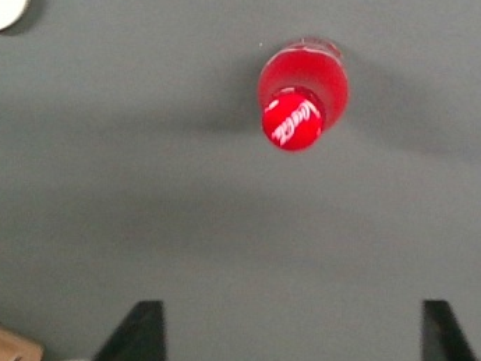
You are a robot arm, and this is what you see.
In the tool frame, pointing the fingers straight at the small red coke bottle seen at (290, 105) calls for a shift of 0.3 centimetres to the left and 5.6 centimetres up.
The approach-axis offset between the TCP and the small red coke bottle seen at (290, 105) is 8.0 centimetres.
